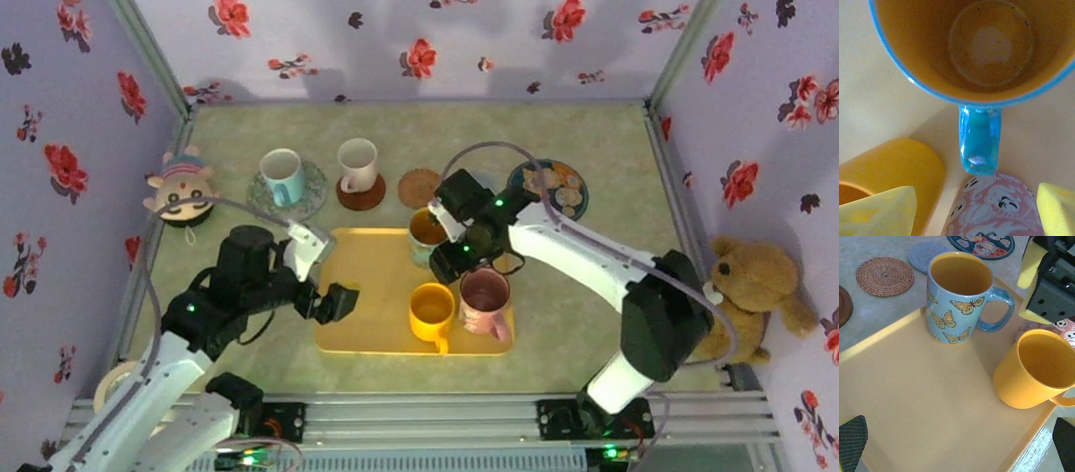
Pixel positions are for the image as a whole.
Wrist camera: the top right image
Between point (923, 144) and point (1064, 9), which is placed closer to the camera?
point (1064, 9)

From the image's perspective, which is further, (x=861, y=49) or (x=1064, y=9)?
(x=861, y=49)

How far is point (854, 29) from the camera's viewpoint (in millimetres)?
194

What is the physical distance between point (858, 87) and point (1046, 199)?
198 mm

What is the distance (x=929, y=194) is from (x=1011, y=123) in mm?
96

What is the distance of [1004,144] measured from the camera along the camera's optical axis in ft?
0.607

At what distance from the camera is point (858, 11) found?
190mm

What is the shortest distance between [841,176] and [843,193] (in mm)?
54

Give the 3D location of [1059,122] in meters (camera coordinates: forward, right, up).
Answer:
(0.171, 0.096, -0.004)

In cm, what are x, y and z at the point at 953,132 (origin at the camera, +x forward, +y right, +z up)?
(19.3, -0.3, -1.5)

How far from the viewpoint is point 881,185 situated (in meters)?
0.113

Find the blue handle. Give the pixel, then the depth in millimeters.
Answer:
[979,140], 84 millimeters

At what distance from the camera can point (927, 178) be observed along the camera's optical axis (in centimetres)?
15.3

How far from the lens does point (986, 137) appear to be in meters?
0.083

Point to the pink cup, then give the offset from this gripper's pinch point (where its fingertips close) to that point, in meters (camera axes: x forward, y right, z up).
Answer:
(994, 209), offset (0.035, 0.016, -0.025)

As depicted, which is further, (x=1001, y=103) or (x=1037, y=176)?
(x=1037, y=176)

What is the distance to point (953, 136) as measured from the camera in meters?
0.193

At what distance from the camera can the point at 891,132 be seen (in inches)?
8.09

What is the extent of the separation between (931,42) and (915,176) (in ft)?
0.306
